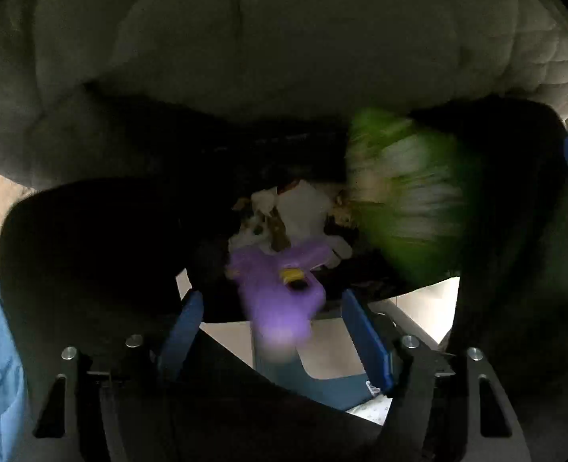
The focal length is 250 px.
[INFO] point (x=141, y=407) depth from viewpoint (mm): 42
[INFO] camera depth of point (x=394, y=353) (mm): 66
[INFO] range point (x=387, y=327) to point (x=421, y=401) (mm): 40
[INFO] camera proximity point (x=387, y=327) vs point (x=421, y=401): point (x=421, y=401)
